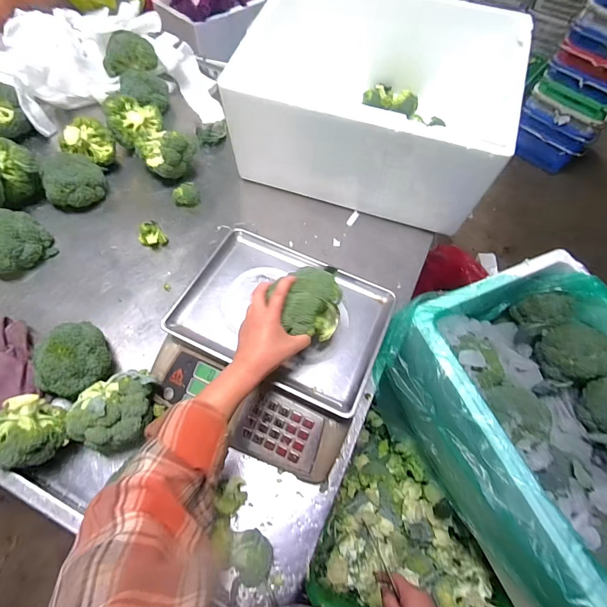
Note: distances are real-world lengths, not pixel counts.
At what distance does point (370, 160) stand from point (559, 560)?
2.384 feet

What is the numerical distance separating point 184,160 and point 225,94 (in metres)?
0.206

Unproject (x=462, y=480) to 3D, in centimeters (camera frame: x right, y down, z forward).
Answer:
(27.3, 30.3, 59.1)

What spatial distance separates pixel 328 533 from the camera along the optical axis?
0.764 m

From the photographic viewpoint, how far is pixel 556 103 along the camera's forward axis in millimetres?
1769

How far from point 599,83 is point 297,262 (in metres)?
1.888

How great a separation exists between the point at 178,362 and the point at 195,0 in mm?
2135

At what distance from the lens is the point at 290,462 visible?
0.544m

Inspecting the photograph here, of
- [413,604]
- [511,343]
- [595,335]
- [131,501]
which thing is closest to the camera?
[131,501]

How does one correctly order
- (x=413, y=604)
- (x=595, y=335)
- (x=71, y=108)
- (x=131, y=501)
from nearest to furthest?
(x=131, y=501) < (x=413, y=604) < (x=595, y=335) < (x=71, y=108)

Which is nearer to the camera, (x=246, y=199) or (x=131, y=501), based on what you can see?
(x=131, y=501)

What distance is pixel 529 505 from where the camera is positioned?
51.9 centimetres

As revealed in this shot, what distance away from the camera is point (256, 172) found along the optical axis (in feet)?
2.680

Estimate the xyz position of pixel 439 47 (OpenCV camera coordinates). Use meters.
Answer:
(0.314, -0.593, 0.798)

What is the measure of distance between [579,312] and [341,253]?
1.670 feet

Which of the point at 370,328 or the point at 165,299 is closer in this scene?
the point at 370,328

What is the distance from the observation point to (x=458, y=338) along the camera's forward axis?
672 mm

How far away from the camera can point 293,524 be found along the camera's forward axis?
0.540 meters

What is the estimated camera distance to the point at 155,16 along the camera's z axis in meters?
0.941

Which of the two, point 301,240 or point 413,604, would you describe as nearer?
point 413,604

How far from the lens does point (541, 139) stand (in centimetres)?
192.6

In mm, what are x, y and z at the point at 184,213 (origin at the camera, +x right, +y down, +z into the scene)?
(-287, -217, 829)

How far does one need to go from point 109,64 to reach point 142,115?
0.770ft
